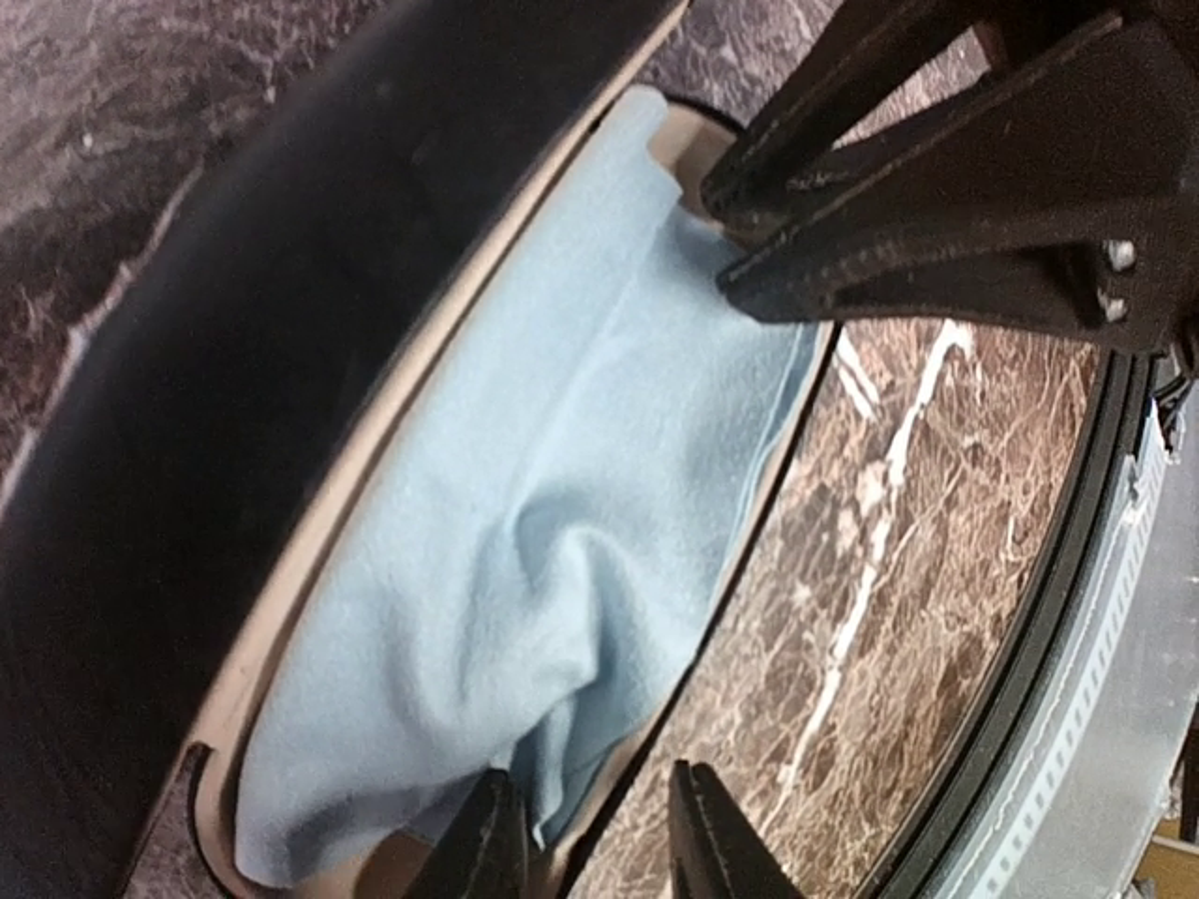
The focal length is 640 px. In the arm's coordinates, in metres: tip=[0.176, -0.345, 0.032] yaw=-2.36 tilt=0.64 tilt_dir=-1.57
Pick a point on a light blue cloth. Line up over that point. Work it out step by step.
Light blue cloth: at (510, 607)
Where the gripper would land: (594, 788)
Gap right in the picture ≈ -0.011 m
Gap up in the picture ≈ 0.030 m
Picture right, in the arm's axes = (cos(yaw), sin(yaw)) = (cos(-2.36), sin(-2.36)) = (-0.710, -0.704)
Picture up, in the arm's axes = (-sin(yaw), cos(yaw)) = (0.704, -0.710)
Move = gap right × picture right + gap up × picture up = -0.011 × (-0.710, -0.704) + 0.030 × (0.704, -0.710) = (0.029, -0.014) m
New position = tip + move = (0.176, -0.345) + (0.029, -0.014) = (0.205, -0.359) m
Distance to move = √(0.029² + (-0.014)²) = 0.032 m
Lined up to begin with (within 0.02 m)? 0.032 ≥ 0.02, so no
